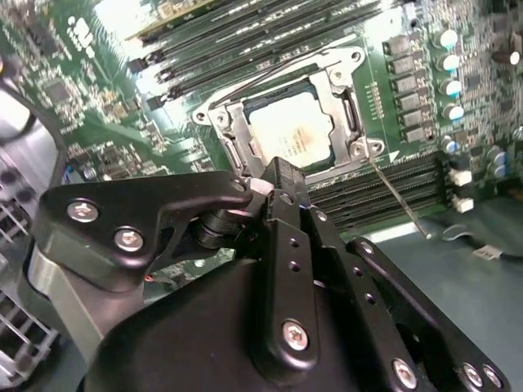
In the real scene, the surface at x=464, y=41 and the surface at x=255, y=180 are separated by 14.0 centimetres, point to point.
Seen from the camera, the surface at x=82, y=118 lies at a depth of 20.1 centimetres.
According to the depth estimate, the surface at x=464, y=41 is 17.2 centimetres from the camera.
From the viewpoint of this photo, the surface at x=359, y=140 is 19.6 centimetres away.
